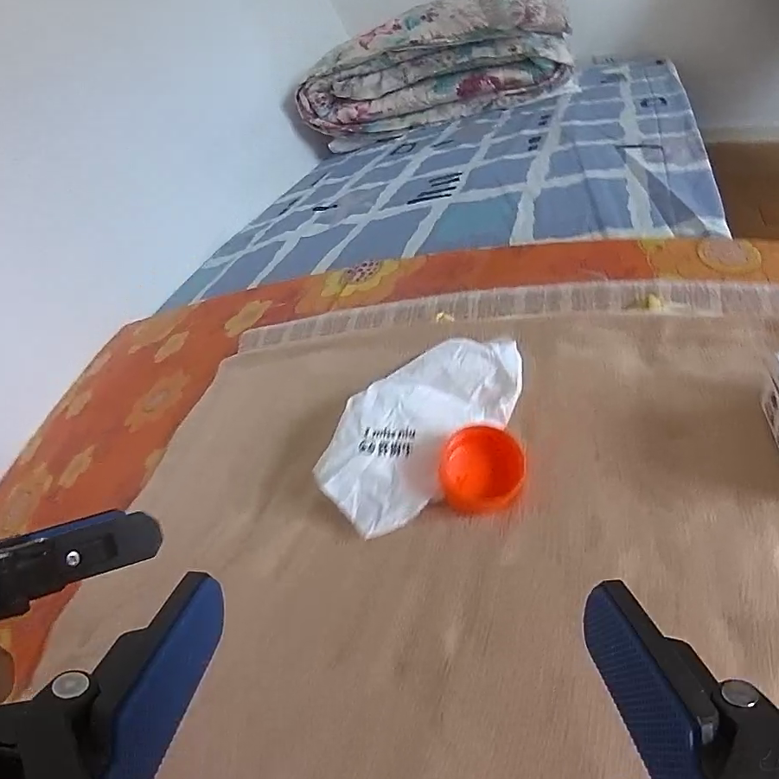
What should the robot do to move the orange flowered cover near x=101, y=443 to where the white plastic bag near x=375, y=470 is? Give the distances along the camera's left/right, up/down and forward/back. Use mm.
363 mm right, 10 mm down, 288 mm back

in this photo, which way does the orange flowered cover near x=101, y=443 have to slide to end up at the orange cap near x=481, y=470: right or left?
right

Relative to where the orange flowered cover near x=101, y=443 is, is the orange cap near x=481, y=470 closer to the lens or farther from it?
closer

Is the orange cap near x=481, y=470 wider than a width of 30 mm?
yes

